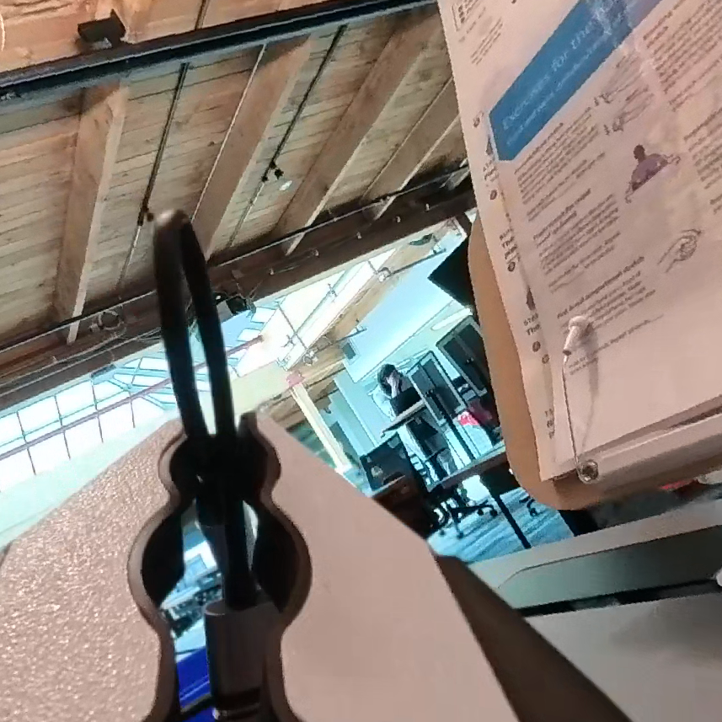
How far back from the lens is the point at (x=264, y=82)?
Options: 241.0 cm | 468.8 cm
468.8 cm
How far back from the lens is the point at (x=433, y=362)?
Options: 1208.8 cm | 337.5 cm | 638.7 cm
337.5 cm
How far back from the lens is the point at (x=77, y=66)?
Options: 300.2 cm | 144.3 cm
300.2 cm
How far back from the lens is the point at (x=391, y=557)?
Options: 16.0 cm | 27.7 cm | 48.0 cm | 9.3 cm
9.3 cm
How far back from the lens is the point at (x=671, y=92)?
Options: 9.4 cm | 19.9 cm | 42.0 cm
42.0 cm
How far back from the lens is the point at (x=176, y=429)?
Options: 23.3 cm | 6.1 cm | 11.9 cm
11.9 cm
